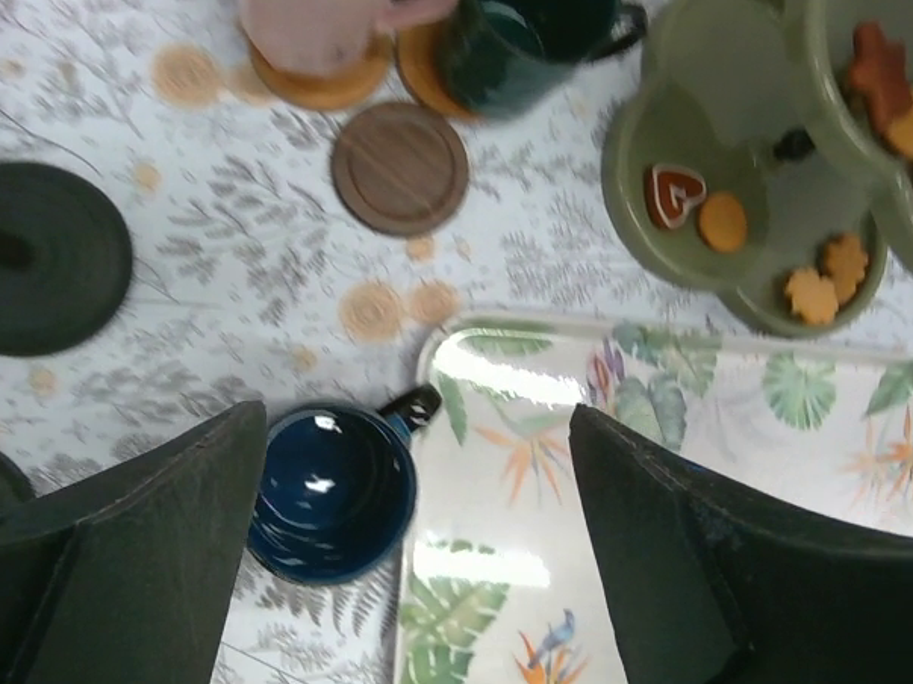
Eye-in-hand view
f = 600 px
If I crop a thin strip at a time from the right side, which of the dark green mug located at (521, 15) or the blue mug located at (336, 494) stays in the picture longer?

the blue mug

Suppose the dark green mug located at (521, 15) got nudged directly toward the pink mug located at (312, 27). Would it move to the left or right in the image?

left

